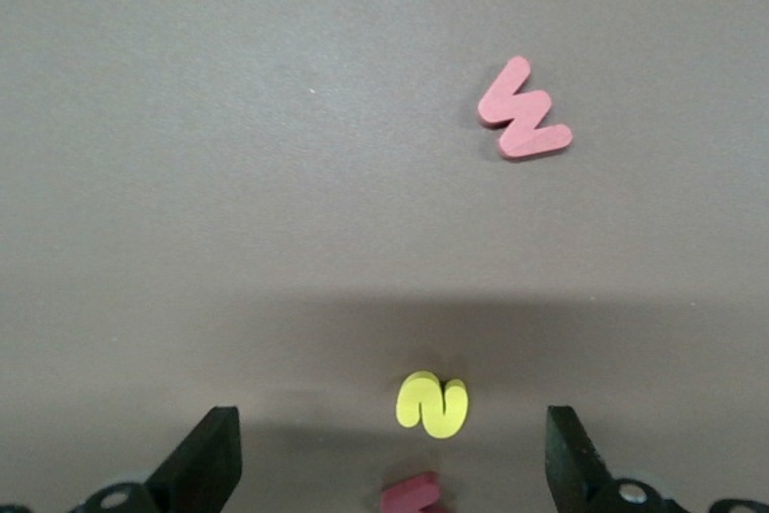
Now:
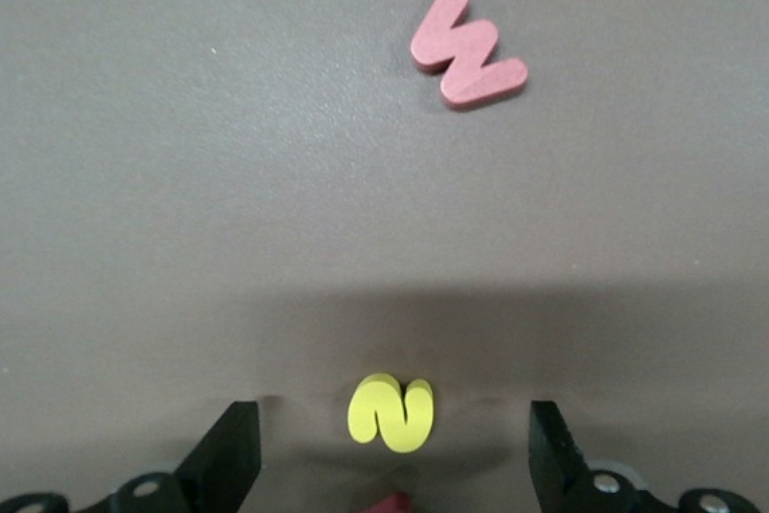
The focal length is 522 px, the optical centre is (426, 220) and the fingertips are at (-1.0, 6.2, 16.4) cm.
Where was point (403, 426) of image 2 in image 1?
[442, 416]
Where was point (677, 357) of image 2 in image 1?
[668, 378]
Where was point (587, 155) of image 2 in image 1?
[612, 207]
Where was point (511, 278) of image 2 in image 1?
[540, 301]
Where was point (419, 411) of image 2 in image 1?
[455, 405]
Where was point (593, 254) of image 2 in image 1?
[609, 288]
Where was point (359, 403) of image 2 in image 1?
[406, 395]
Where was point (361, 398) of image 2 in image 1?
[408, 390]
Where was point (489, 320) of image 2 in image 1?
[518, 334]
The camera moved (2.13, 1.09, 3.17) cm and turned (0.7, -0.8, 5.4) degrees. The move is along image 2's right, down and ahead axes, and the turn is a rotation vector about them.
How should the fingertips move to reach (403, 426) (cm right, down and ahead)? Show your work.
Same point in image 1: (442, 416)
Lens distortion: small
Corrected for the turn = (442, 416) rotated by (-0.7, 0.8, -5.4) degrees = (468, 421)
Shift in x = 468 - 403 = 65 px
Pixels from centre = 468 - 426 = 42 px
Depth = (focal length * move right - pixels from centre * move ahead) / shift = (522 * 2.13 - 42 * 3.17) / 65 = (1111.86 - 133.14) / 65 = 978.72 / 65 = 15.1 cm
Right of the camera = (x - centre x) * depth / focal length = (403 - 426) * 15.1 / 522 = -0.7 cm
Down from the camera = (y - centre y) * depth / focal length = (426 - 220) * 15.1 / 522 = 6.0 cm
From the fingertips = (right, down, depth) - fingertips = (-0.7, 6.0, 15.1) - (-1.0, 6.2, 16.4) = (0.3, -0.2, -1.3) cm
Would closing now pinch that exact spot? yes
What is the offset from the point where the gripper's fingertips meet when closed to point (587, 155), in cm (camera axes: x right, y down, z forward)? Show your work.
Same point in image 1: (612, 207)
Lens distortion: small
Corrected for the turn = (612, 207) rotated by (-0.7, 0.8, -5.4) degrees = (618, 195)
Shift in y = 195 - 155 = 40 px
Pixels from centre = 195 - 220 = -25 px
Depth = (focal length * move down - pixels from centre * move ahead) / shift = (522 * 1.09 - (-25) * 3.17) / 40 = (568.98 - (-79.25)) / 40 = 648.23 / 40 = 16.2 cm
Right of the camera = (x - centre x) * depth / focal length = (587 - 426) * 16.2 / 522 = 5.0 cm
Down from the camera = (y - centre y) * depth / focal length = (155 - 220) * 16.2 / 522 = -2.0 cm
From the fingertips = (right, down, depth) - fingertips = (5.0, -2.0, 16.2) - (-1.0, 6.2, 16.4) = (6.0, -8.2, -0.2) cm
Would closing now pinch that exact spot? no
